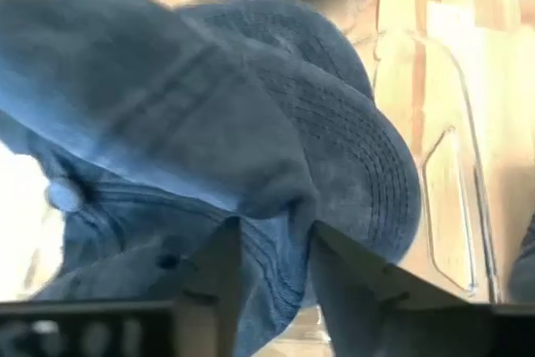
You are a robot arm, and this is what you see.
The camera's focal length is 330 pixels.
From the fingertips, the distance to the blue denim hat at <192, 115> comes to 0.047 m.
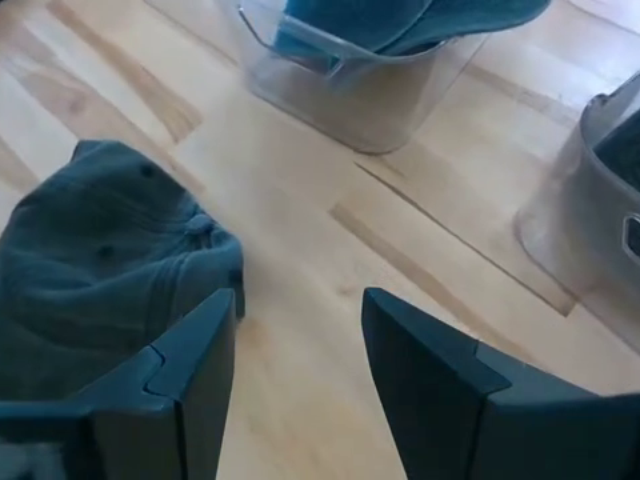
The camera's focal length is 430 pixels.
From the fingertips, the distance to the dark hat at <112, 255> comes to 0.217 m.
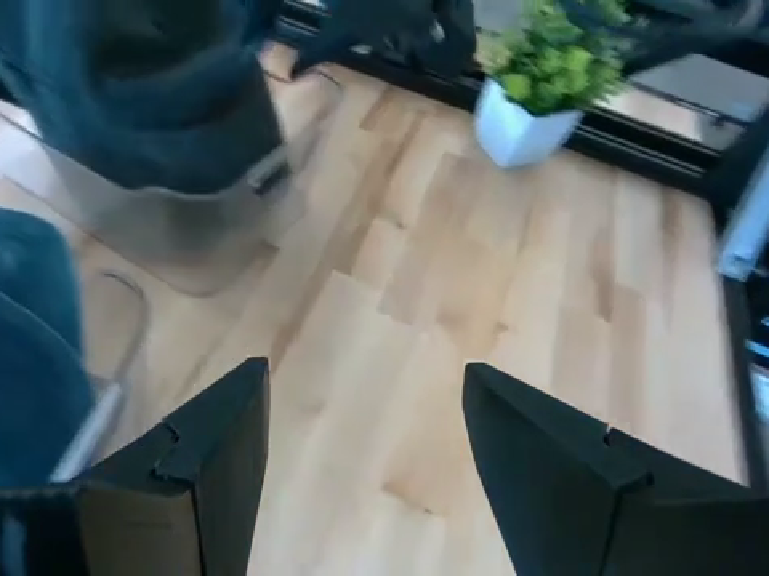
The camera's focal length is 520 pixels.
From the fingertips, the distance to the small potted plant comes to 0.421 m.
